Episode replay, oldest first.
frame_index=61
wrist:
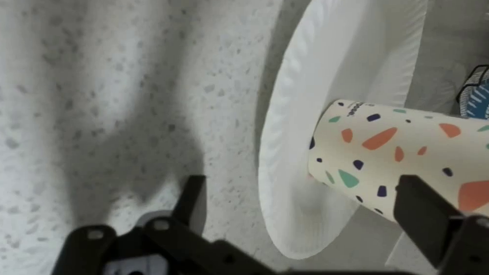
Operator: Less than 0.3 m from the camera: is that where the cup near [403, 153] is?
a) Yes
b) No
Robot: a
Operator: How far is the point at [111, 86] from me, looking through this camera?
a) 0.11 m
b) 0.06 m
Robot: a
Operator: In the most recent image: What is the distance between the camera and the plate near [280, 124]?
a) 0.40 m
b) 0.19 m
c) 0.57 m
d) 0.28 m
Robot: b
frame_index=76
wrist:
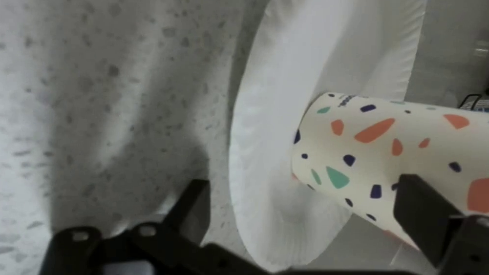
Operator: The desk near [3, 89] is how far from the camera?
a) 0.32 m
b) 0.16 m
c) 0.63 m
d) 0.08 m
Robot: d
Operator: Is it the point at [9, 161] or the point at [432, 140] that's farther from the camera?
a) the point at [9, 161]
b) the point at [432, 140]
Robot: b
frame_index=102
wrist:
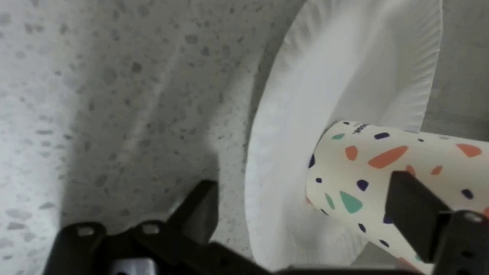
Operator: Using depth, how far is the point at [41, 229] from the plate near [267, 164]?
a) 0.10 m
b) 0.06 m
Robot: a
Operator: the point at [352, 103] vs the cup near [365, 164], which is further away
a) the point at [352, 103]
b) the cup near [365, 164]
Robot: a
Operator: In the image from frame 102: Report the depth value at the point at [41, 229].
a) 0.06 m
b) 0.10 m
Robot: b
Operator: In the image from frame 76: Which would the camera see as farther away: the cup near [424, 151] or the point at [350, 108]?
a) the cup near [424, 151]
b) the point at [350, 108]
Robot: b
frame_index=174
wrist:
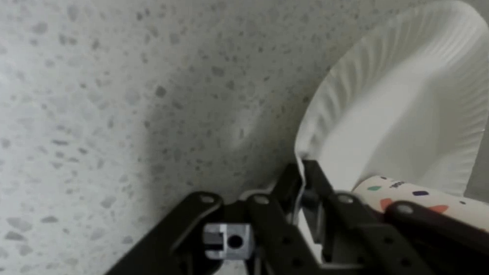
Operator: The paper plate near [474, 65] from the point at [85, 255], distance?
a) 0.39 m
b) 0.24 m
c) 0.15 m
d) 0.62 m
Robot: b
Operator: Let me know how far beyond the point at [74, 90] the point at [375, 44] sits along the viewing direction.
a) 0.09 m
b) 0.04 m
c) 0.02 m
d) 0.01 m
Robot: a
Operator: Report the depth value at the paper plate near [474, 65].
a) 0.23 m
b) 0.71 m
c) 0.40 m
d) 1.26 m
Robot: a
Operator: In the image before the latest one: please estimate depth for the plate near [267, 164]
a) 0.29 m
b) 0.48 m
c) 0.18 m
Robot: c
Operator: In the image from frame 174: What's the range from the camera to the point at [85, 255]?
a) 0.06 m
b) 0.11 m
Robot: b
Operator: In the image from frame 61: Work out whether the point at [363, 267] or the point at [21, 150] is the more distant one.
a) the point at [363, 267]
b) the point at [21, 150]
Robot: a
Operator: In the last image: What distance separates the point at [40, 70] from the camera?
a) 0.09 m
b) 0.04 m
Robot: a
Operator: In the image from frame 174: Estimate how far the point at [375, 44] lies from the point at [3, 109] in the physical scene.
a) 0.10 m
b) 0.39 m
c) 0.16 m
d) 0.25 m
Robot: c
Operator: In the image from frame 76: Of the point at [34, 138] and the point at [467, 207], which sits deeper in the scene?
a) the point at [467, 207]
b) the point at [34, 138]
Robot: a
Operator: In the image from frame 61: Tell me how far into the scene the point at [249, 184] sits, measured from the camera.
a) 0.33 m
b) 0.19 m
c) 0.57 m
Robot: b
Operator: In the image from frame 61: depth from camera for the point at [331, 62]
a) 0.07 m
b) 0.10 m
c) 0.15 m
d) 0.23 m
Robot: d
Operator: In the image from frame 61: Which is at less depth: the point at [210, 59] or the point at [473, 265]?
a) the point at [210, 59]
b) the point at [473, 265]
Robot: b
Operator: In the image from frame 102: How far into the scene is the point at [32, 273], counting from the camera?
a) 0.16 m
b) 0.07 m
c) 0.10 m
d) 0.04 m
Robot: c
